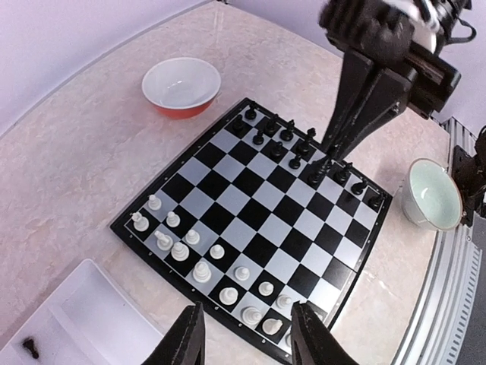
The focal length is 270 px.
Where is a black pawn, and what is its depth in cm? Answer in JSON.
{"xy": [287, 133], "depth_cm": 38.5}
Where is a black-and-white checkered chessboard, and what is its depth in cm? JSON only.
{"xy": [304, 239], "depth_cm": 31.8}
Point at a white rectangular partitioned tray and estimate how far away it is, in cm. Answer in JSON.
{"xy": [88, 323], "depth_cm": 24.5}
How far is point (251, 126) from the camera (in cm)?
39.0
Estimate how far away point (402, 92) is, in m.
0.135
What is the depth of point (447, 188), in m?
0.350
